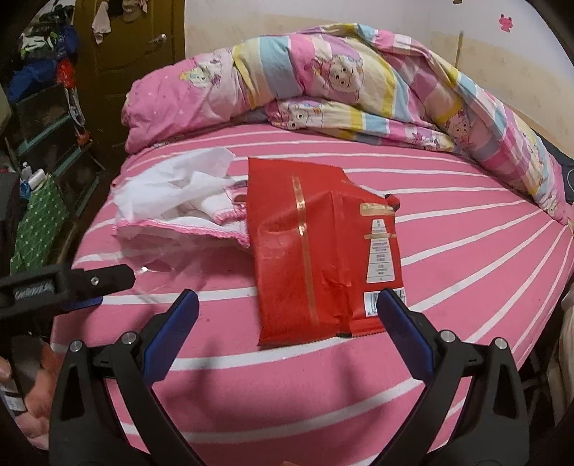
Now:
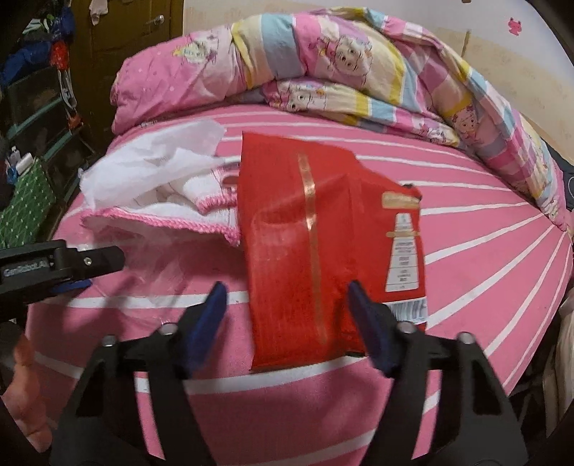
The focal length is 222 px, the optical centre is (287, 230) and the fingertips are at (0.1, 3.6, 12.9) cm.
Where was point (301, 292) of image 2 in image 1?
[296, 283]
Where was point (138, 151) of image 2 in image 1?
[162, 174]
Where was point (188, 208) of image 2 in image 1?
[207, 220]
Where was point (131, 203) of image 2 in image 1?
[159, 216]
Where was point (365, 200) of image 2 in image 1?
[345, 210]
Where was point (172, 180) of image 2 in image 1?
[193, 199]
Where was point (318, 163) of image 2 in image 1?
[308, 183]
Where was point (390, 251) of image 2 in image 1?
[368, 250]
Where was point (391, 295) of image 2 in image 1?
[372, 286]
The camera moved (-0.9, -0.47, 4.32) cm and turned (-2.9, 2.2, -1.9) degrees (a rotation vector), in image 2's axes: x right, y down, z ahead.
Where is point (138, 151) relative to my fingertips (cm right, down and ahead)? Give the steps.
In image 1: (162, 174)
Lens distortion: too large to triangulate
Depth ≈ 16.1 cm
Right of the camera ≈ -13.8 cm
Down from the camera ≈ -7.3 cm
Offset = (right, down, depth) − fingertips = (-13.8, -7.3, 16.1) − (0.1, 3.6, 12.9) = (-13.9, -10.9, 3.2) cm
Between the fingers? no
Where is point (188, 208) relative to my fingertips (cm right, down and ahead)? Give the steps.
In image 1: (207, 220)
Lens distortion: small
Corrected for the turn = (207, 220) rotated by (2.9, -2.2, 1.9) degrees = (197, 206)
Disparity in x = 197 − 188 = 9 px, too small to triangulate
Depth ≈ 14.5 cm
Right of the camera ≈ -7.0 cm
Down from the camera ≈ -1.6 cm
Offset = (right, down, depth) − fingertips = (-7.0, -1.6, 14.5) − (0.1, 3.6, 12.9) = (-7.1, -5.2, 1.6) cm
Between the fingers? no
